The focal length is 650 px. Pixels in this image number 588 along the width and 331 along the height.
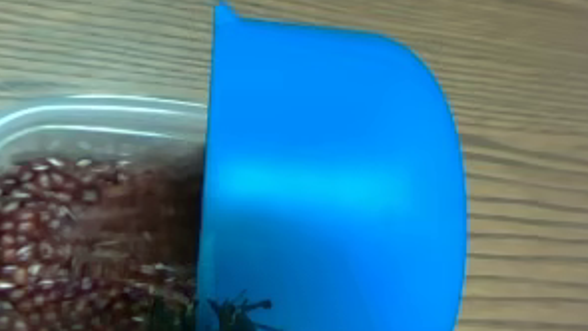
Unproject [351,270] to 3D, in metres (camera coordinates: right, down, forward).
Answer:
(0.008, 0.016, 0.102)

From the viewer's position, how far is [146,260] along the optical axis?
0.791 feet

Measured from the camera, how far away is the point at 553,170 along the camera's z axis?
1.169ft

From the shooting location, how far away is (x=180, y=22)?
30.0 cm

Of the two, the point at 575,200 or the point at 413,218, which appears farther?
the point at 575,200

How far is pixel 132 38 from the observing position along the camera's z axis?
0.953ft

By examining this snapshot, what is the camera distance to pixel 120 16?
29.0 centimetres

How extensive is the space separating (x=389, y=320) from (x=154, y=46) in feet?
0.72

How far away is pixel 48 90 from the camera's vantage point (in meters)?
0.27

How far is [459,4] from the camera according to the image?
0.35 metres

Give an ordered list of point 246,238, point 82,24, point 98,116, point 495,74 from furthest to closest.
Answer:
point 495,74, point 82,24, point 98,116, point 246,238

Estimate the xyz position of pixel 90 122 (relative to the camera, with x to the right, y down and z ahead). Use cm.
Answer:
(-6.8, -1.4, 21.0)

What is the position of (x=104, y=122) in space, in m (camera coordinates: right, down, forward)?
(-0.064, -0.014, 0.212)

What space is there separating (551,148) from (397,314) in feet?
0.93

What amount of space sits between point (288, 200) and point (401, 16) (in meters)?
0.26

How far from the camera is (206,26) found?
0.998ft

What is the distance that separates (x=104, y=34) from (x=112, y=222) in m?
0.10

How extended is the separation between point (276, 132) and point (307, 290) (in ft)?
0.08

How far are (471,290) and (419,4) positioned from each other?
0.480 ft

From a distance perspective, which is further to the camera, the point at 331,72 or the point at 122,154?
the point at 122,154

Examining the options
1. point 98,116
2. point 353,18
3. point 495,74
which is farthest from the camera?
point 495,74

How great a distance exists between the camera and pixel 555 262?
0.35m

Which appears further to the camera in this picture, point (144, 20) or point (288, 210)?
point (144, 20)
